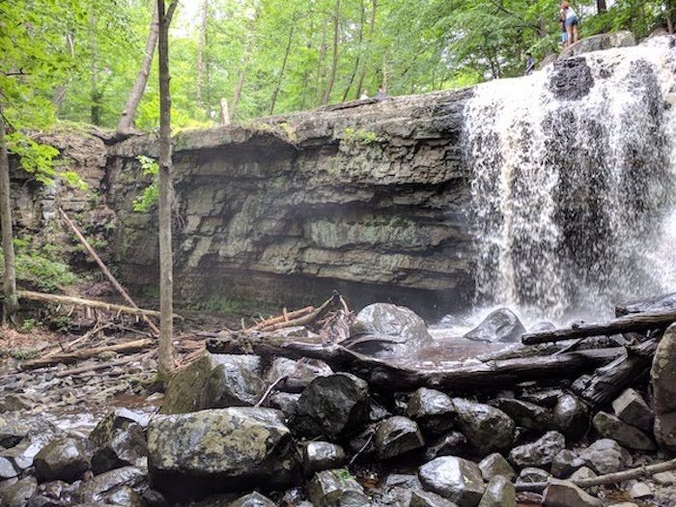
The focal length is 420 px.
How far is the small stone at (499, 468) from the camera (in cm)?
341.0
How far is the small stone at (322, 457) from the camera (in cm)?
370.5
